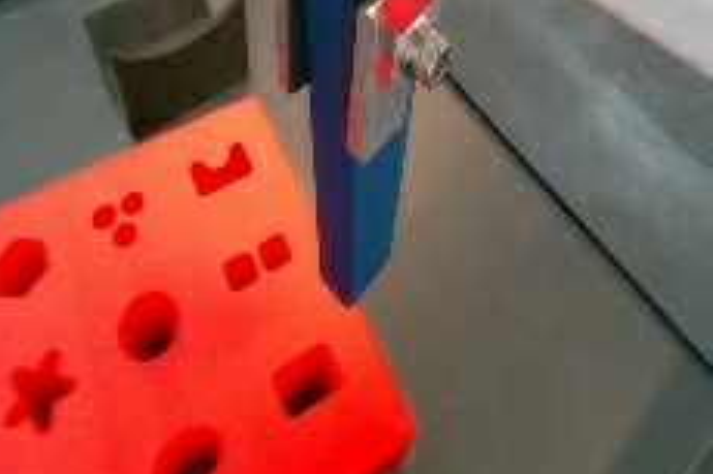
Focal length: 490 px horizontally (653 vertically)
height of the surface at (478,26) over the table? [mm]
approx. 36 mm

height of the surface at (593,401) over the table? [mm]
approx. 0 mm

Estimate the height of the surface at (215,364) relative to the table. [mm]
approx. 50 mm

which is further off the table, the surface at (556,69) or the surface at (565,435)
the surface at (556,69)

